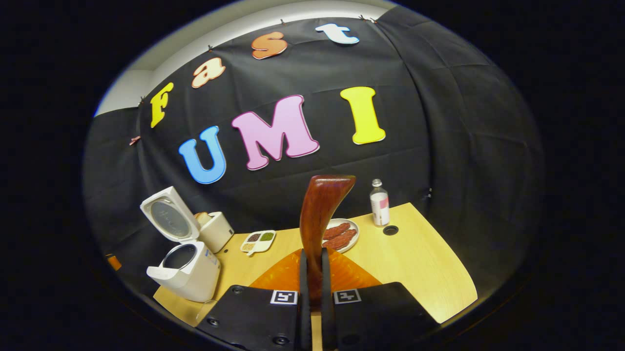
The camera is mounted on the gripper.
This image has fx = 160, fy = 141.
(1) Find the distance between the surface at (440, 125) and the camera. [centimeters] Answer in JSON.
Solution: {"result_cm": 54}
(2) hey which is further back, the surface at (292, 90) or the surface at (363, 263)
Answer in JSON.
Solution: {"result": "surface at (292, 90)"}
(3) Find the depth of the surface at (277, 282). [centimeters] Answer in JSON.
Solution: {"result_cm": 8}
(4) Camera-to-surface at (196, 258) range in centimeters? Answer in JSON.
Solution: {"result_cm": 35}
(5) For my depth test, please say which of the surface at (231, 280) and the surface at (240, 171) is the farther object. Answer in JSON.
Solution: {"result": "surface at (240, 171)"}
